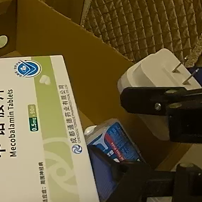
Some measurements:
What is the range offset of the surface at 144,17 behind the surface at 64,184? 23.9 in
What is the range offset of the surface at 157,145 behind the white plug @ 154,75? 3.6 in
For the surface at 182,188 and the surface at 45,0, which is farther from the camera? The surface at 45,0
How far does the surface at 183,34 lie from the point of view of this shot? 26.3 in
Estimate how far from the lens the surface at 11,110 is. 5.9 in
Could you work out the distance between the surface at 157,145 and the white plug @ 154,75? 4.5 in
